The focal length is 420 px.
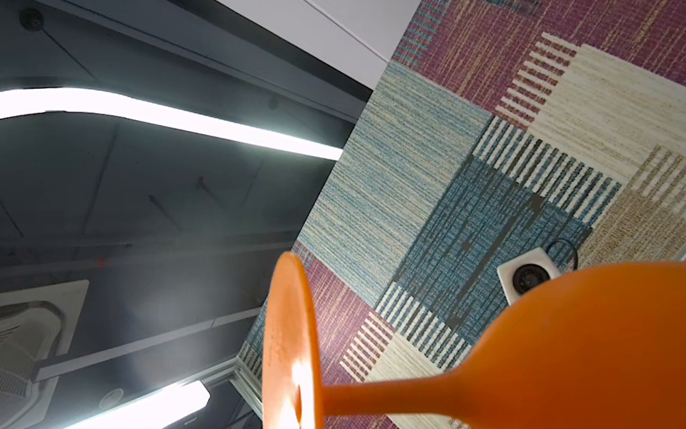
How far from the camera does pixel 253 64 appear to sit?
8.662ft

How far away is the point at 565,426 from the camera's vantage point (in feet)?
0.375

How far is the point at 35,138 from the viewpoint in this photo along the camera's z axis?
7.113ft

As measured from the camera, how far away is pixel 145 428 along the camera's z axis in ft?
2.347

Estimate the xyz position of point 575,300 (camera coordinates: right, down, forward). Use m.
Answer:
(0.067, 0.024, 0.127)

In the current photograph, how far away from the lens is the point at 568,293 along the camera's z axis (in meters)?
0.130

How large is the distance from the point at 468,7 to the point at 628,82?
10.61 inches

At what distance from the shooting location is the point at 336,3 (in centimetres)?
225.8

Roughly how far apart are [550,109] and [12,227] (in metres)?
2.746

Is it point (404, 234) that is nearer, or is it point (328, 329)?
point (404, 234)

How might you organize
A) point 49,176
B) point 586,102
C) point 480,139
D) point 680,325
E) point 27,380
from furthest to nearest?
point 49,176 > point 27,380 > point 480,139 > point 586,102 > point 680,325

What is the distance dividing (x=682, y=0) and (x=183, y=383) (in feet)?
3.293

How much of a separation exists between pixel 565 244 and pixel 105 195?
2742 millimetres

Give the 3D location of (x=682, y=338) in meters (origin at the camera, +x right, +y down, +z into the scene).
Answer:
(0.086, 0.030, 0.113)

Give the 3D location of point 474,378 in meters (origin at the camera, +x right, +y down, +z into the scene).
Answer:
(0.038, 0.045, 0.125)

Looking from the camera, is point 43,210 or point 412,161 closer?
point 412,161

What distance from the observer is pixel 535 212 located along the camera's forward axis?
69.1 centimetres

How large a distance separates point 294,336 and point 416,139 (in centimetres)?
70.6

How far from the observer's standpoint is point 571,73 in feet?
2.195

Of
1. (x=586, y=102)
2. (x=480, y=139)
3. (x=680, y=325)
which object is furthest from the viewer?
(x=480, y=139)

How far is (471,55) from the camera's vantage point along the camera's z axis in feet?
2.415

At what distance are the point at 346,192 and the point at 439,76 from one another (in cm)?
26.3

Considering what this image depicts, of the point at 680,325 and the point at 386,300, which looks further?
the point at 386,300
